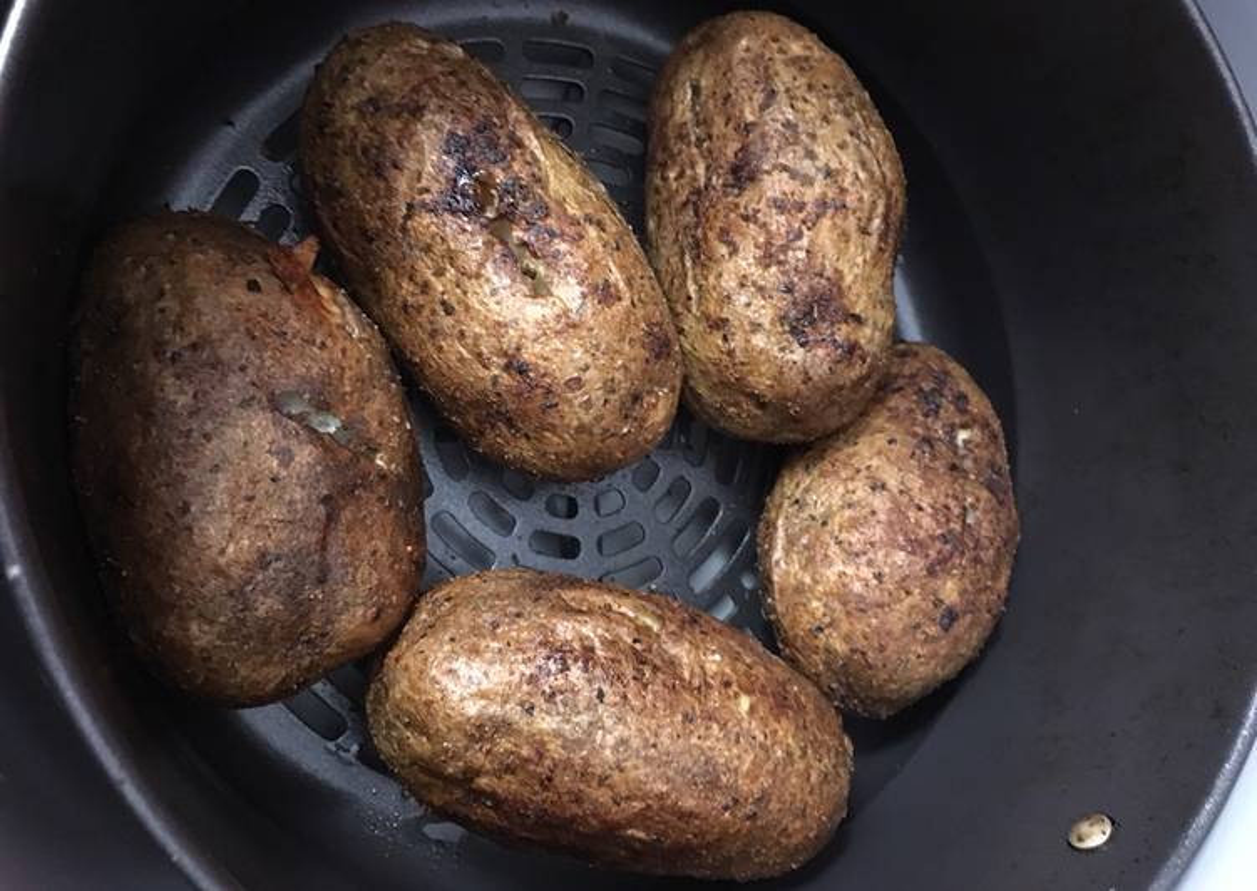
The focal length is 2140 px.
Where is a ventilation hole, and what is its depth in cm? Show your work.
Pixel: (718, 556)
Edges: (693, 592), (743, 523)
Span in the image = √((743 - 693)² + (592 - 523)²) = 85 px
Real span ≈ 2.3 cm
Depth = focal length · real span / span in the image = 2140 · 2.3 / 85 = 57.9 cm
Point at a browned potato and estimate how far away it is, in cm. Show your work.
Pixel: (240, 458)
Edges: (176, 216), (300, 685)
Span in the image = √((300 - 176)² + (685 - 216)²) = 485 px
Real span ≈ 10.6 cm
Depth = focal length · real span / span in the image = 2140 · 10.6 / 485 = 46.8 cm
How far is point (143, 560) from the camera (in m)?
0.46
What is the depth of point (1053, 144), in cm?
54.9
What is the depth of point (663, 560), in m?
0.57
